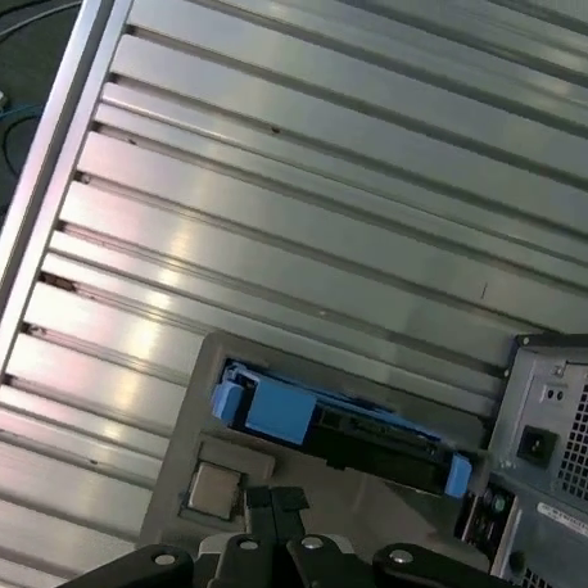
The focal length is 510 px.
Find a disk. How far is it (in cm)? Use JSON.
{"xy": [344, 424], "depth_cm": 22.3}
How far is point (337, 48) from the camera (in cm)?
39.3
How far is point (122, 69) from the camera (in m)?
0.39
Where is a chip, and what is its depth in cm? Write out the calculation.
Pixel: (213, 487)
Edges: (207, 515), (222, 467)
Span in the image = sqrt((222 - 207)**2 + (515 - 467)**2) = 50 px
Actual span ~ 3.4 cm
Depth = focal length * actual span / span in the image = 510 * 3.4 / 50 = 34.7 cm
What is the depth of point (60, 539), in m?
0.37
